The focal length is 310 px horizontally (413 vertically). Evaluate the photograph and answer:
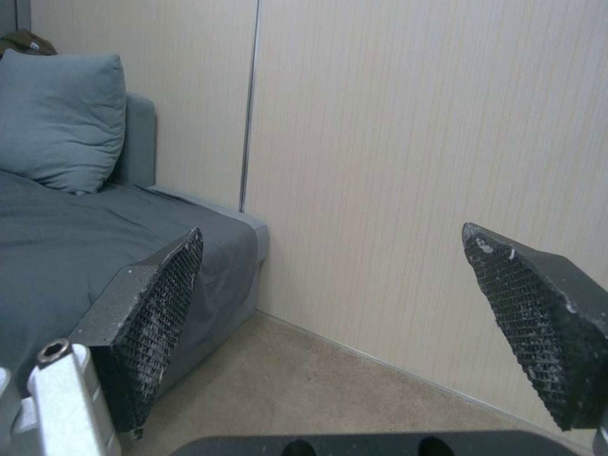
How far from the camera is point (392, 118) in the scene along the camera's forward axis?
3.160 feet

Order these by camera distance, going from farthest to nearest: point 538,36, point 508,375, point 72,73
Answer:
point 72,73
point 508,375
point 538,36

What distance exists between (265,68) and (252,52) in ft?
0.226

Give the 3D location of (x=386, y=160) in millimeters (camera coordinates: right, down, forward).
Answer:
(260, -165, 988)

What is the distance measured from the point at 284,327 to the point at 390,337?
389 mm

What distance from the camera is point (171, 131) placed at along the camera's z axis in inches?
50.52

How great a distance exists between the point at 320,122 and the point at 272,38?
0.282m

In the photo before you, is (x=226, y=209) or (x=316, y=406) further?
(x=226, y=209)

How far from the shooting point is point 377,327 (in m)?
1.080

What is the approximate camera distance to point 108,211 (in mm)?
916

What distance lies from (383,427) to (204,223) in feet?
2.296

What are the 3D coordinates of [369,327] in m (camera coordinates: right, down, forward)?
(0.227, 0.261, 1.090)

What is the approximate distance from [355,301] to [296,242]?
0.267m

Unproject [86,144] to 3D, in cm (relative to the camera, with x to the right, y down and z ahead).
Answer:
(-77.8, -22.6, 108.9)

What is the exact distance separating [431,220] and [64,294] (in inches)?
36.41

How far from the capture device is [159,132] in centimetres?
130.8

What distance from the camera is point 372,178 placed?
1.011 meters

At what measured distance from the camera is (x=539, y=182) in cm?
84.7

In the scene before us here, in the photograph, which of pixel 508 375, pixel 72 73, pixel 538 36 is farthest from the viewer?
pixel 72 73

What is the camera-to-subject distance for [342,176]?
1.047 m

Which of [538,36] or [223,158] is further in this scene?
[223,158]

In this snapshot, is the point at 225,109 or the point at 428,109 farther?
the point at 225,109

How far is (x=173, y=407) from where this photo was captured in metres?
0.780
